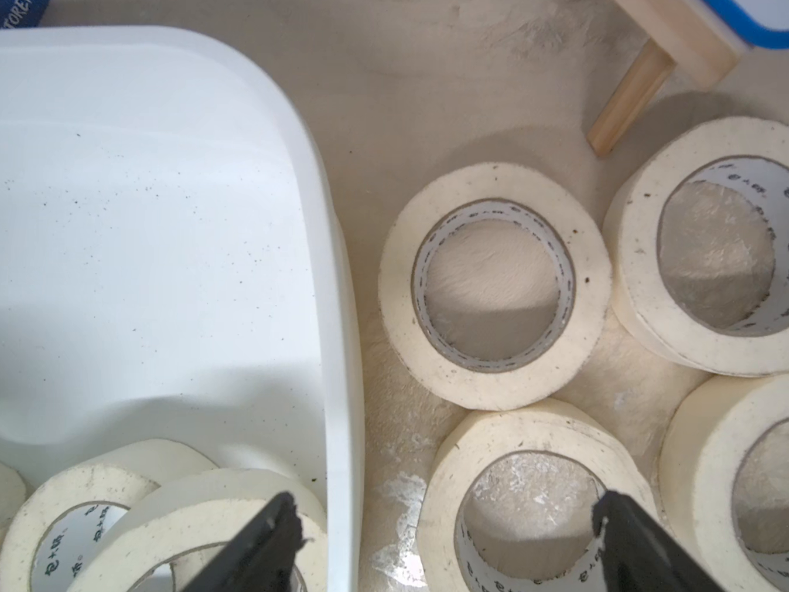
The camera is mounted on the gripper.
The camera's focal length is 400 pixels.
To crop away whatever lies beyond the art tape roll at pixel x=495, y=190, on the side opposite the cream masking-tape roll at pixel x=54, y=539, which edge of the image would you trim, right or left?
right
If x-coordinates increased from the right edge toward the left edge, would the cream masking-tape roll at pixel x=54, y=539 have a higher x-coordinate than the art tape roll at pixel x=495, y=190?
yes
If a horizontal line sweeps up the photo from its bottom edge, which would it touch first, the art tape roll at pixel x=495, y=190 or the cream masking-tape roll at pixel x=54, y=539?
the cream masking-tape roll
